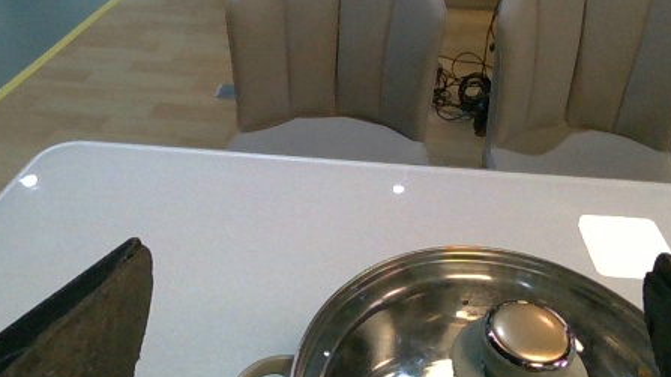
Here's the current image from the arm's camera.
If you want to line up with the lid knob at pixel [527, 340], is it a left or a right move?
Easy: right.
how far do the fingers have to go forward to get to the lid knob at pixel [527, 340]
Something like 133 millimetres.
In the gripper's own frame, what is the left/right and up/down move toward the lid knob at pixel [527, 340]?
Move 86 millimetres to the right and 170 millimetres down.
